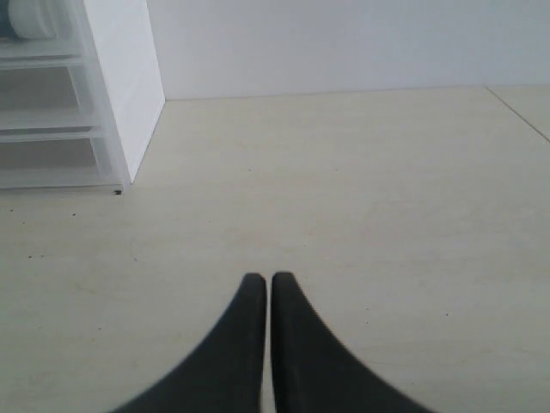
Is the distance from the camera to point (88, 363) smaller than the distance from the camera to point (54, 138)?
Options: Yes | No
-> Yes
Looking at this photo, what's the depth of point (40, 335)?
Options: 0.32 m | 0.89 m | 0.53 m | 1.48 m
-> 0.32 m
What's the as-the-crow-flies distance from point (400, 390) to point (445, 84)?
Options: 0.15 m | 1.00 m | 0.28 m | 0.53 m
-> 0.53 m
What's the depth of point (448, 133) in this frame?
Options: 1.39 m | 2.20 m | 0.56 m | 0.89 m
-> 0.56 m
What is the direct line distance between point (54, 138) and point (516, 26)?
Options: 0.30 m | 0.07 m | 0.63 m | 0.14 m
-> 0.63 m
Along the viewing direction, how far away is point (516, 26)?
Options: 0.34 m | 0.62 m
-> 0.62 m
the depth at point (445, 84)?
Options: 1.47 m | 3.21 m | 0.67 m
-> 0.67 m
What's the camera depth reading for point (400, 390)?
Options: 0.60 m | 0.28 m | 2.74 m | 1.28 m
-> 0.28 m
